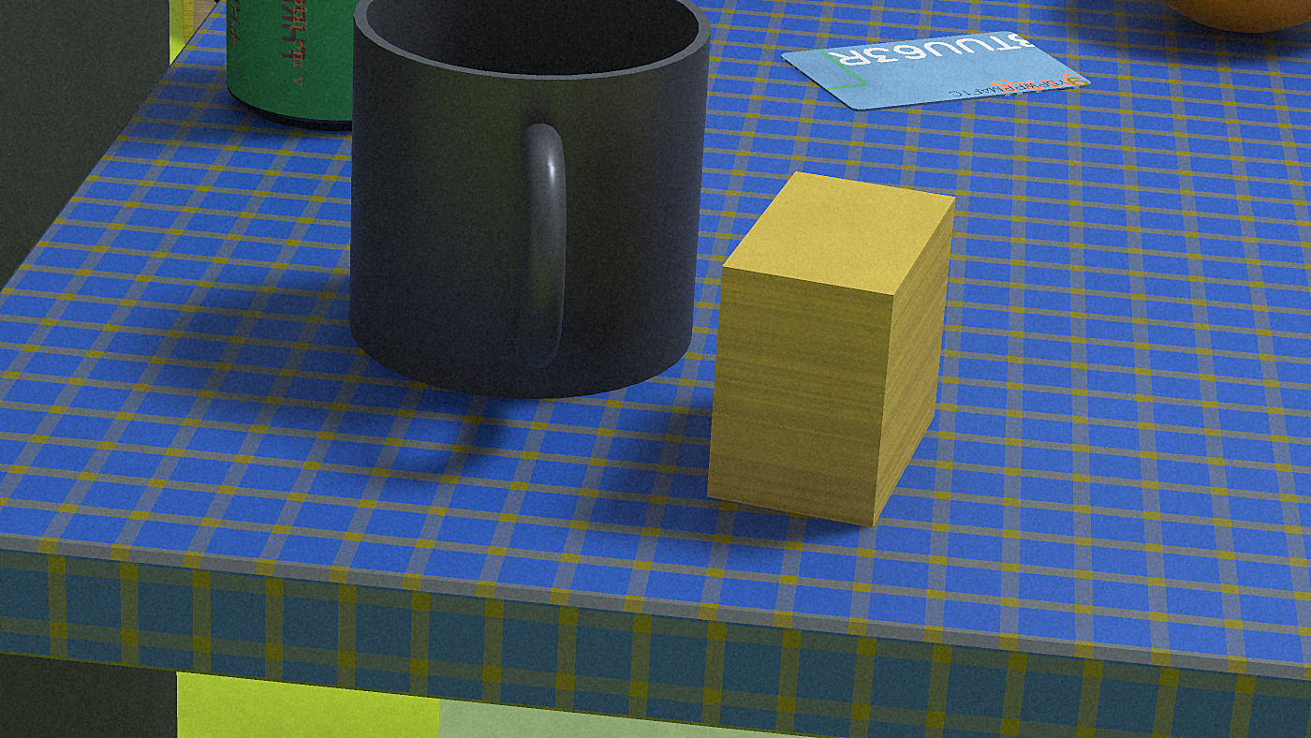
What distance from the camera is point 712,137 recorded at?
0.967m

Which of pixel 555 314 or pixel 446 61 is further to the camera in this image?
pixel 446 61

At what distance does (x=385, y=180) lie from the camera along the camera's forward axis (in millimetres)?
787

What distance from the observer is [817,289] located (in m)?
0.722

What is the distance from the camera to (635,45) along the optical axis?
0.836m

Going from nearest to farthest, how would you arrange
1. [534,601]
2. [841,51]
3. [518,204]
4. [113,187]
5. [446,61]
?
[534,601] → [518,204] → [446,61] → [113,187] → [841,51]

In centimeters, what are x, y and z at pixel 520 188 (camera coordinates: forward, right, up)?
(77.1, -3.2, 4.3)

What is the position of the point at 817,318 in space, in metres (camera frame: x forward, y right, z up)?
(0.725, 0.037, 0.011)

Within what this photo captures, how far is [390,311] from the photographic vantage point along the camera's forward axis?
79.9 cm

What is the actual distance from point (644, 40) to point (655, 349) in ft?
0.276

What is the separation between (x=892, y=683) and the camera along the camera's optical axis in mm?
704

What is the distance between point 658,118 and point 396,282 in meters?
0.077

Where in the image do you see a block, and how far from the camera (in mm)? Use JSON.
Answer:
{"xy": [829, 347], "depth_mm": 727}

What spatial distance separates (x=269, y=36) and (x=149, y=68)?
573mm

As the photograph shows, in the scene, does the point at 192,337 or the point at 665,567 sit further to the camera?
the point at 192,337

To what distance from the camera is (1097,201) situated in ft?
3.069

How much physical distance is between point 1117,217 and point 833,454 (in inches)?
8.59

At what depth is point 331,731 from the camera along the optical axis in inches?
75.79
